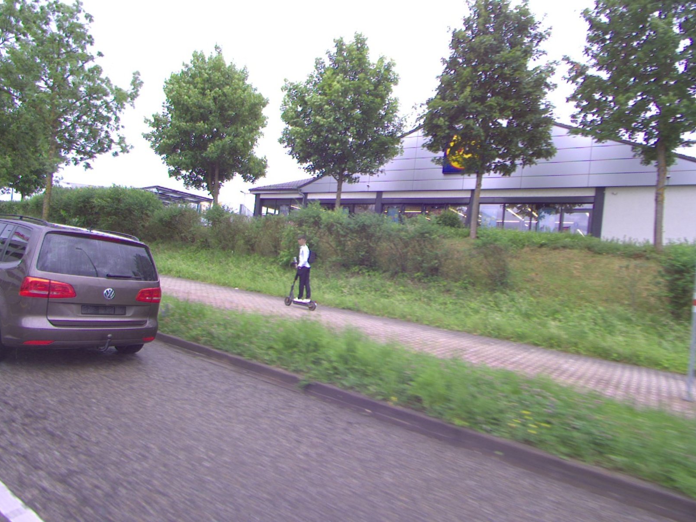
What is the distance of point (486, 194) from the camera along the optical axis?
23962 mm

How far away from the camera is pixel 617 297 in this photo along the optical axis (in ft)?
41.6

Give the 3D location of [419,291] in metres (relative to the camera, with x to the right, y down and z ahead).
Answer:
(2.52, 1.01, 14.84)

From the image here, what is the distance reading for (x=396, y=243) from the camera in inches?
628

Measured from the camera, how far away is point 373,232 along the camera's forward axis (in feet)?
53.0

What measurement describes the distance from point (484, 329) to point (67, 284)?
932cm

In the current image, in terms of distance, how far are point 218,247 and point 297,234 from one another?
546cm

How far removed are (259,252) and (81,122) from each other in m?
9.22

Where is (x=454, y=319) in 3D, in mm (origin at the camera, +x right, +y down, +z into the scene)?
(3016, 1591, 11879)

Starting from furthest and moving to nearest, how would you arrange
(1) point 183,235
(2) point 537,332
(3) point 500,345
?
(1) point 183,235
(2) point 537,332
(3) point 500,345

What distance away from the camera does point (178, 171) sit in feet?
89.3

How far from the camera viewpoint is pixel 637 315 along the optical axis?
37.3 feet

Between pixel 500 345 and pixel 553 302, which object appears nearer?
pixel 500 345

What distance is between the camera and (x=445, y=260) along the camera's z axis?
14986 millimetres

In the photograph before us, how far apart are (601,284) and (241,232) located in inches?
605

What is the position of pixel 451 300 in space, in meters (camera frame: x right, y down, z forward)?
(3.41, 1.25, 13.89)

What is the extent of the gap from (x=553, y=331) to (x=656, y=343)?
2.53 metres

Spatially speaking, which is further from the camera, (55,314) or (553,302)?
(553,302)

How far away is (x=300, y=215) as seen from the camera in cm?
1845

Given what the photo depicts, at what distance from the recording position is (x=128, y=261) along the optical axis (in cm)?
562

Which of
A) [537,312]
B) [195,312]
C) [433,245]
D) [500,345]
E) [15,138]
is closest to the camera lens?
[195,312]

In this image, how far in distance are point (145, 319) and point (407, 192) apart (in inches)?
912

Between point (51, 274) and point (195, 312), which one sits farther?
point (195, 312)
